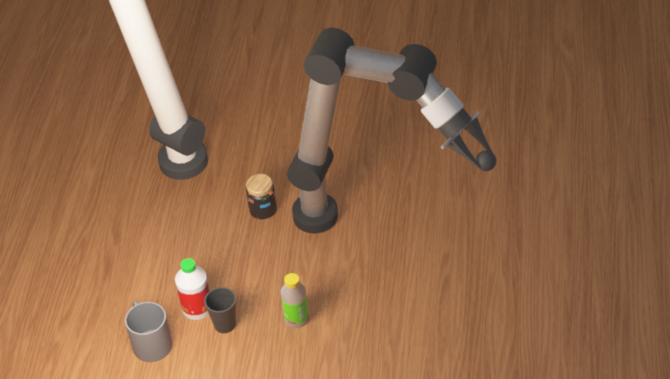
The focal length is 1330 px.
Question: Estimate how far from the lens the cup at pixel (x=221, y=309) is.
Answer: ~9.3 feet

Question: What depth does the camera see the jar at pixel (x=261, y=197) at?
Answer: ~9.8 feet

Question: Please report the distance between the lens and pixel (x=144, y=305).
Answer: ~9.1 feet

Question: Which is nearer to the camera, would you say: pixel (x=352, y=23) or pixel (x=300, y=301)?
Answer: pixel (x=300, y=301)

Question: For this image, is the mug at pixel (x=148, y=332) less than 5.5 feet away from the camera? Write 1 for yes and 0 for no.
Answer: 0

Question: For this image, determine the depth of the ball at pixel (x=486, y=160).
Answer: ~8.9 feet

Question: Going by depth from the camera, is pixel (x=325, y=67) the nearer one relative to pixel (x=402, y=9)? Write 1 for yes and 0 for no.
Answer: 1

Question: From this vantage point, how far off is pixel (x=292, y=298)?
Answer: ~9.1 feet

